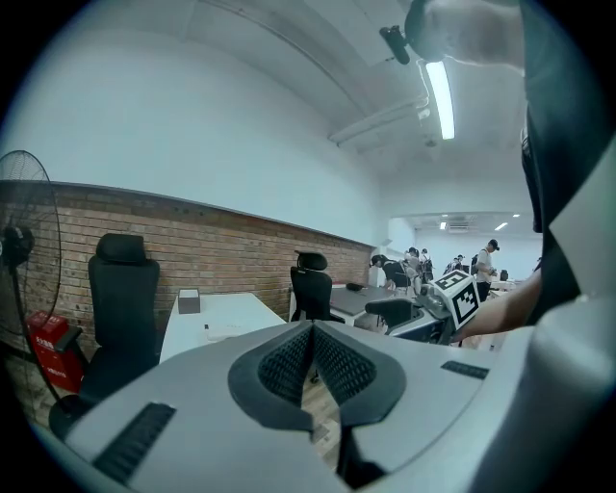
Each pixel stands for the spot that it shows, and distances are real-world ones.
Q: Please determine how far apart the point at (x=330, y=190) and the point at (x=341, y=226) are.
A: 0.53 m
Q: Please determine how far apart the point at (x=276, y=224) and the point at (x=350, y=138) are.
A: 1.67 m
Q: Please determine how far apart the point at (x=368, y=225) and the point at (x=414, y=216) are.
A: 1.03 m
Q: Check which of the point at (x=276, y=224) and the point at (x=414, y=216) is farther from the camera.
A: the point at (x=414, y=216)
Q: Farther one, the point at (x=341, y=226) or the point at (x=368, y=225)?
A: the point at (x=368, y=225)
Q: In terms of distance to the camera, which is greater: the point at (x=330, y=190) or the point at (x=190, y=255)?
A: the point at (x=330, y=190)
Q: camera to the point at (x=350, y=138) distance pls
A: 1.77 m
